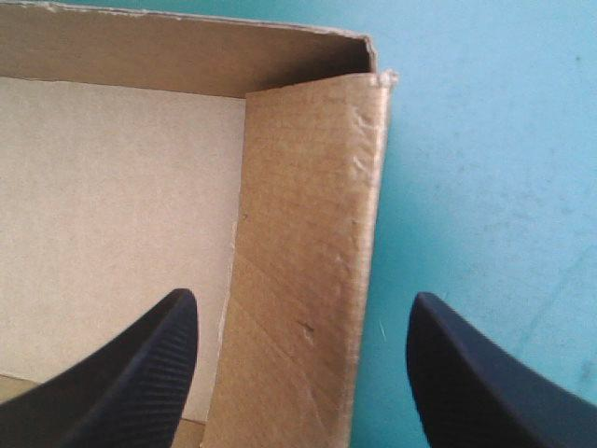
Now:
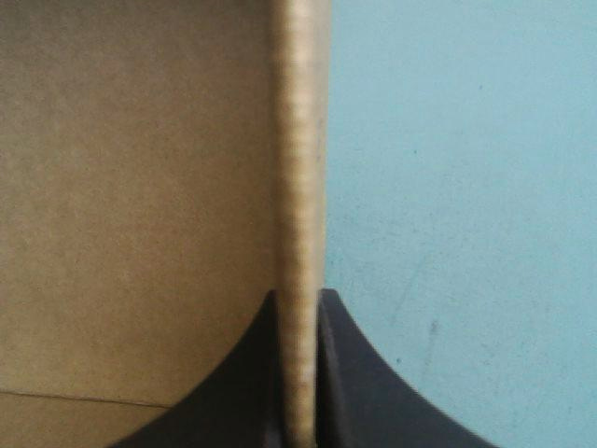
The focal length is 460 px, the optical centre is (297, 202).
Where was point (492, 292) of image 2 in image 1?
out of view
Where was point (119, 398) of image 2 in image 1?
out of view
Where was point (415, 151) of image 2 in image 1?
[576, 56]
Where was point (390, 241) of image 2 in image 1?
[512, 229]
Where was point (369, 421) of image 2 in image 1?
on the gripper
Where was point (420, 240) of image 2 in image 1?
[570, 227]
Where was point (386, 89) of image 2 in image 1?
out of view
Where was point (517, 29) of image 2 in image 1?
out of view
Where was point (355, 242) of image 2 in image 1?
[449, 230]
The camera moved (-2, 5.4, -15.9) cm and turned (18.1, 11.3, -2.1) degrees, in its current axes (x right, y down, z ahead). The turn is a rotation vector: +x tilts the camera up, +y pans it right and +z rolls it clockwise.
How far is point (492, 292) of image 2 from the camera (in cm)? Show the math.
Match in image 1: out of view, so can't triangulate
Estimated depth: about 36.8 cm
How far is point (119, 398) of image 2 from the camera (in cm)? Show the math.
Match in image 1: out of view, so can't triangulate
Estimated depth: about 18.1 cm
